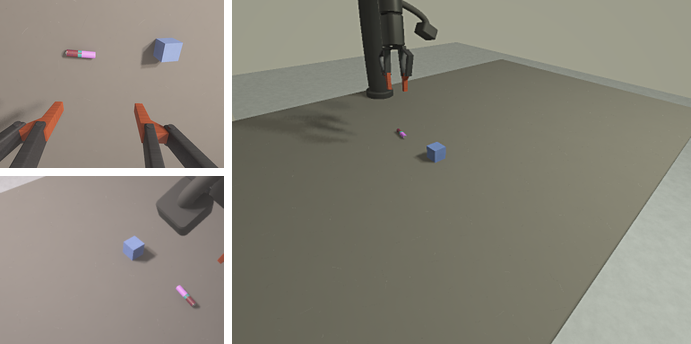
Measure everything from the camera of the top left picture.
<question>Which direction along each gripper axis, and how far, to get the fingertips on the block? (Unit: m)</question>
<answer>0.098 to the right, 0.030 up and 0.113 forward</answer>
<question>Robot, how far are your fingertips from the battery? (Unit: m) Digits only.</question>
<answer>0.115</answer>
